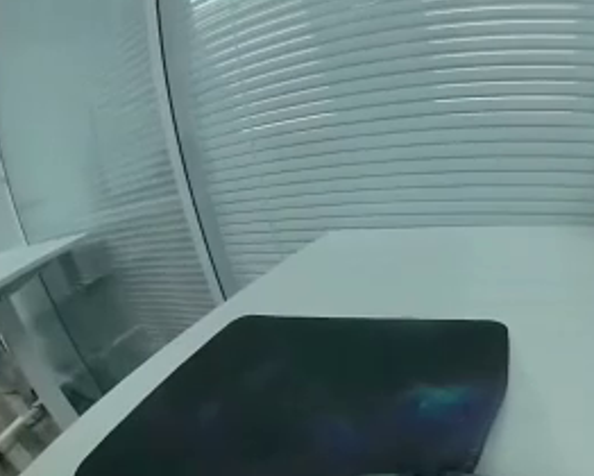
In this image, the depth of the mat seen at <314, 397> is roughly twenty-two centimetres.
The depth of the point at <291, 143> is sixty-eight centimetres.
When the point at <286, 141> and the point at <474, 187> are compared by camera distance, the farther is the point at <286, 141>.
The depth of the point at <352, 87> is fifty-eight centimetres.
The depth of the point at <581, 196> is forty-one centimetres.
